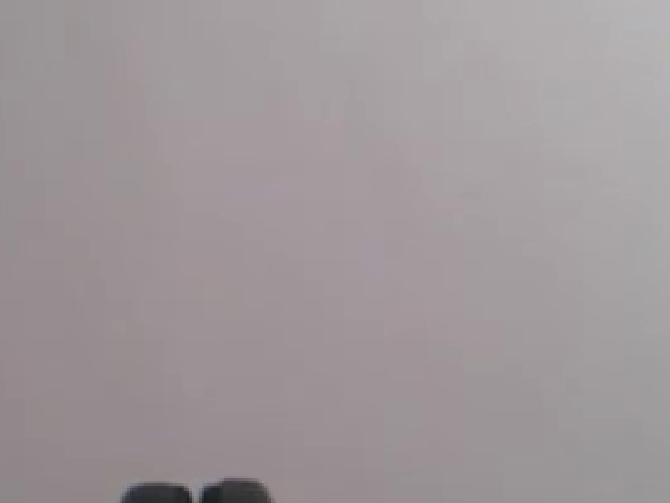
How far from the camera would you say the point at [275, 310] is? [cm] Just the number.
38.0
So how far away from us is the point at [16, 265] in this picture? [cm] Just the number.
37.3
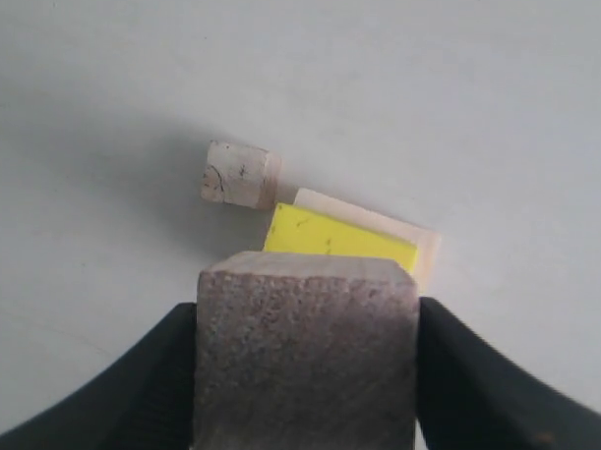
How far from the camera would you say the point at [205, 212] is? [cm] Just the number.
36.1
So how far away from us is the point at [292, 344] in this picture? [cm] Just the number.
9.4
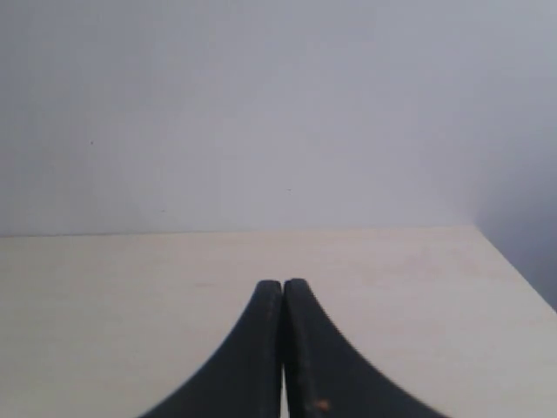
How far from the camera would you say the point at [260, 240] is? [cm] Just the number.
72.3
So how far away from us is the point at [120, 190] in this picture? [cm] Just the number.
69.7
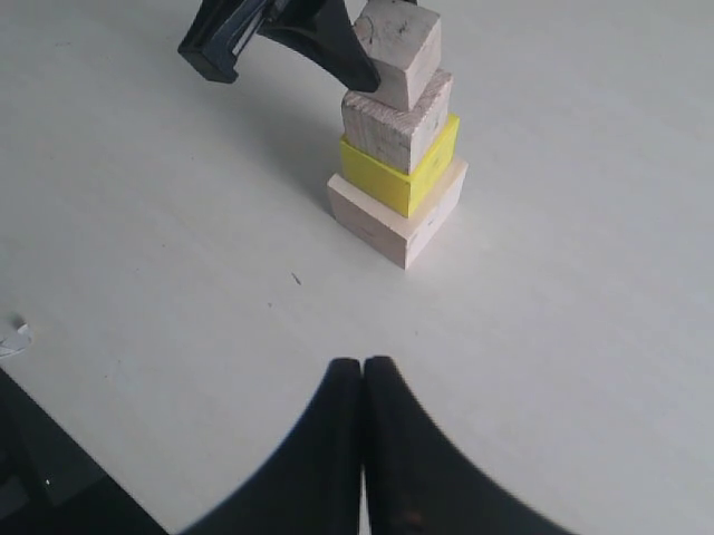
How far from the camera would you say the point at [35, 100] is? [cm] Just the number.
58.6
So how far away from us is the point at [195, 334] in this picture? [cm] Just the number.
48.5
